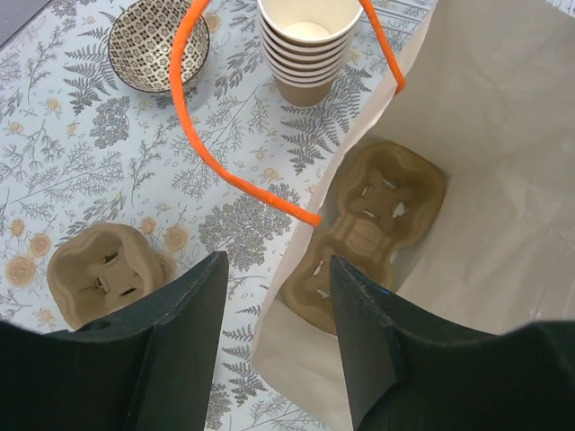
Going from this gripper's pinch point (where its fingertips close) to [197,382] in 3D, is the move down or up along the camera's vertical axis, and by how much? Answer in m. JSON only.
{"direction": "down", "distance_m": 0.028}

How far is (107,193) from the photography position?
1.461 ft

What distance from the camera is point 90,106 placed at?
456mm

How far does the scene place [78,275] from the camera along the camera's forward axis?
391mm

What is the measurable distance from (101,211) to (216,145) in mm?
168

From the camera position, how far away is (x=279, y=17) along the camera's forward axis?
13.21 inches

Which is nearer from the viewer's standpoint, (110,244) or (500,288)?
(500,288)

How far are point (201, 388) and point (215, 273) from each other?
0.118ft

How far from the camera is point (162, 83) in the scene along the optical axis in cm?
43.9

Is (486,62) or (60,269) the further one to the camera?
(60,269)

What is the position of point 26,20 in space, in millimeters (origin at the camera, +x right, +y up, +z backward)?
(-344, 269, -473)

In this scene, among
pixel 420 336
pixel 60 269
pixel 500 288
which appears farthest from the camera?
pixel 60 269

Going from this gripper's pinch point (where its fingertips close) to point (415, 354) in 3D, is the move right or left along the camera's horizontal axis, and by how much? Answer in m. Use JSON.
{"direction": "right", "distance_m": 0.023}

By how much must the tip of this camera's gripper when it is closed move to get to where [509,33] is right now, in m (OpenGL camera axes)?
(0.120, 0.114, -0.030)

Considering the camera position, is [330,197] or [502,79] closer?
[502,79]

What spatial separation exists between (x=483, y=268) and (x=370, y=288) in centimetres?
19.9

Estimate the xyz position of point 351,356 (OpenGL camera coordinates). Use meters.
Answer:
(0.021, -0.040, -0.101)

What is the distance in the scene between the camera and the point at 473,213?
29.9 centimetres

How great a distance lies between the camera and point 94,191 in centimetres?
44.6

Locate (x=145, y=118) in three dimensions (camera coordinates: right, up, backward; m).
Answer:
(-0.173, 0.129, -0.451)

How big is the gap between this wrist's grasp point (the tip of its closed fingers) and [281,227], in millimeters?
281

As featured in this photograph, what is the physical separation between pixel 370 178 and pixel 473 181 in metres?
0.128

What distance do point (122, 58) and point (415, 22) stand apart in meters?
0.364

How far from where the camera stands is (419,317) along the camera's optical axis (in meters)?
0.080

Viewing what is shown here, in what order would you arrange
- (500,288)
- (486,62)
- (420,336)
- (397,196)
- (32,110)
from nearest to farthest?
(420,336)
(486,62)
(500,288)
(397,196)
(32,110)

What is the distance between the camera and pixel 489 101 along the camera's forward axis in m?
0.231

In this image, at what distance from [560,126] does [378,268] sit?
0.218m
